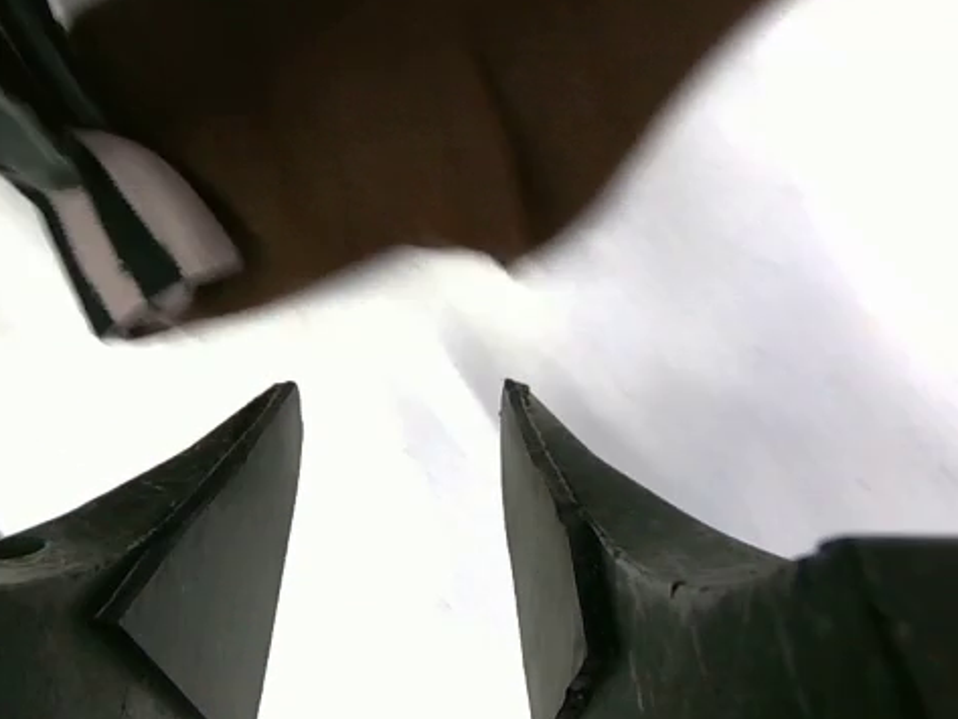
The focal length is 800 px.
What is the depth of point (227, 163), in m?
0.186
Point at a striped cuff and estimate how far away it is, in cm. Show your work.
Position in the image: (136, 237)
Opposite edges: (67, 272), (186, 185)
Size in pixels = sqrt((186 - 67)**2 + (272 - 185)**2) = 147 px
True size ~ 3.5 cm
Depth = focal length * true size / size in pixels = 800 * 3.5 / 147 = 19.0 cm
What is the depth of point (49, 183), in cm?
17.7
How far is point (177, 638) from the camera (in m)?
0.080
